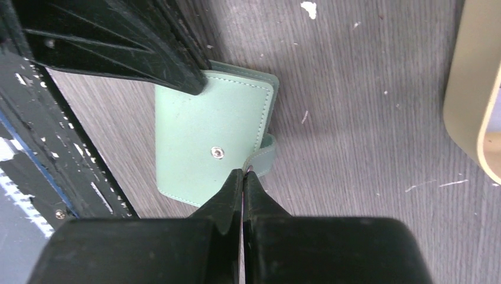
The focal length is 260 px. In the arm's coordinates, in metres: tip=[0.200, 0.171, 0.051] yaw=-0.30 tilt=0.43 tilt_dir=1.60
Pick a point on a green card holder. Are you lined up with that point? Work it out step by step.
Green card holder: pixel (212, 139)
Going straight down, the gripper lands at: (246, 160)
Error right in the picture ~ -0.023 m
Error up in the picture ~ 0.012 m
Picture right, in the arm's axes = (cos(yaw), sin(yaw)) = (cos(-0.30), sin(-0.30)) = (0.955, -0.296)
Picture up, in the arm's axes = (-sin(yaw), cos(yaw)) = (0.296, 0.955)
Move = error right * picture right + error up * picture up = -0.023 * (0.955, -0.296) + 0.012 * (0.296, 0.955) = (-0.018, 0.018) m
Goal = tip + move = (0.200, 0.171) + (-0.018, 0.018) = (0.182, 0.189) m
Length of the move = sqrt((-0.018)**2 + 0.018**2) = 0.025 m
Lined up (within 0.02 m)? 0.025 >= 0.02, so no
